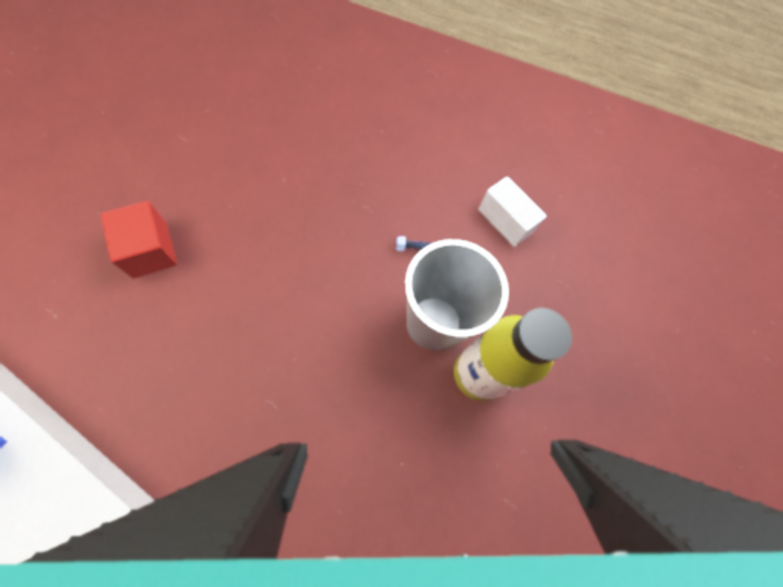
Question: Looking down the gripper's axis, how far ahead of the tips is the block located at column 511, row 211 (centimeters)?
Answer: 28.3

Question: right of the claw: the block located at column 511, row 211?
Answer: yes

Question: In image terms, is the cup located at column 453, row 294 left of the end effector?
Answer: no

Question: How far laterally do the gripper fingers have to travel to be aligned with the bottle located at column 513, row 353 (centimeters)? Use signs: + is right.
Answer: 6.4

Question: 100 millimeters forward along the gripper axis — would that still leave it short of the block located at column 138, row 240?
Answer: yes

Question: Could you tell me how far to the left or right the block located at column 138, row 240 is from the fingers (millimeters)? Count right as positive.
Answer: -211

